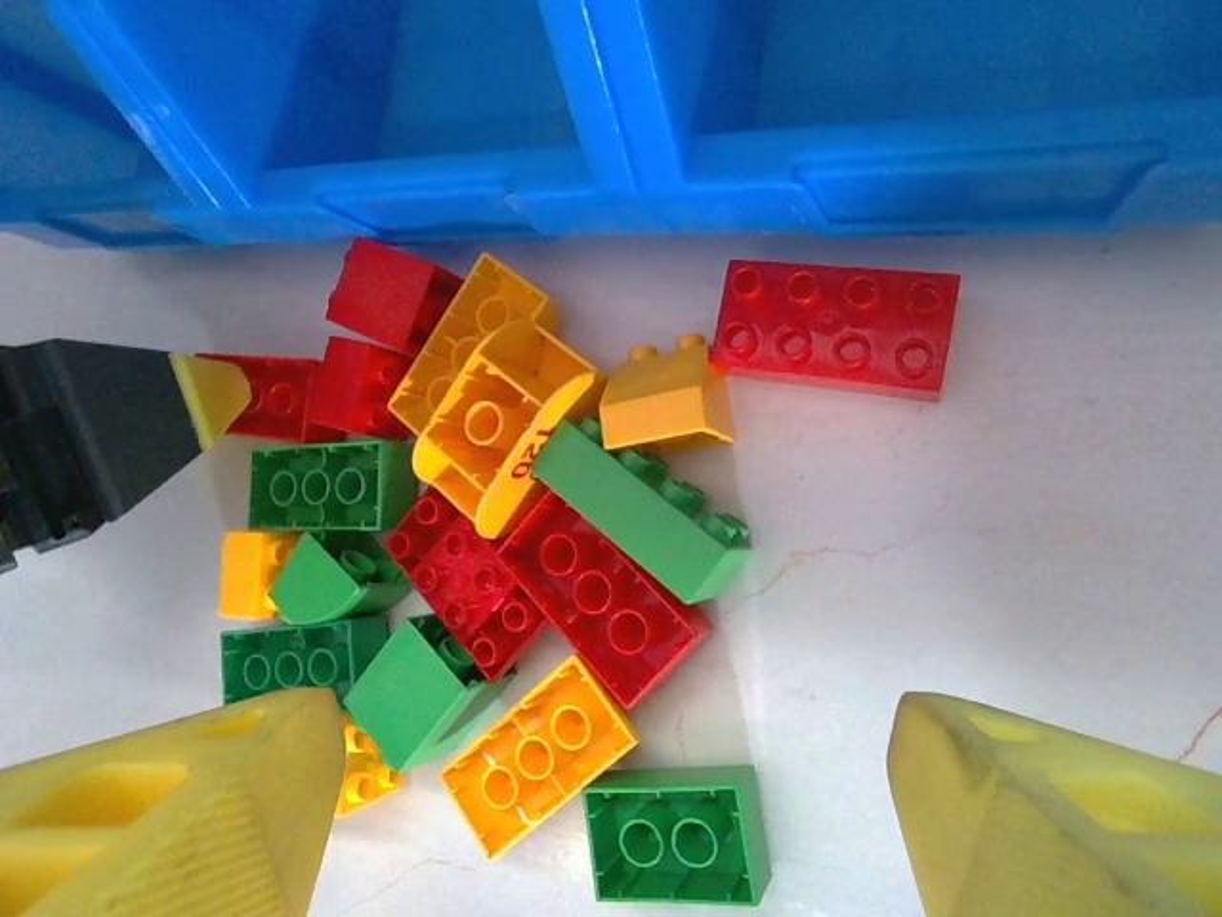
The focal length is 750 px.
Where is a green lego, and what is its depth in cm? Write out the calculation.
Location: (678, 835)
Endpoints: (588, 841), (763, 833)
Size in the image = sqrt((763 - 588)^2 + (841 - 833)^2) = 175 px
Actual size: about 5.0 cm
Depth = focal length * actual size / size in the image = 750 * 5.0 / 175 = 21.4 cm
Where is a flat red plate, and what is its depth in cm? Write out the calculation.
Location: (837, 325)
Endpoints: (718, 311), (952, 338)
Size in the image = sqrt((952 - 718)^2 + (338 - 311)^2) = 236 px
Actual size: about 6.3 cm
Depth = focal length * actual size / size in the image = 750 * 6.3 / 236 = 20.0 cm
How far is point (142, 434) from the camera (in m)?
0.24
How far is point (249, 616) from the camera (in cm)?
26.8
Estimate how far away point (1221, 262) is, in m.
0.19
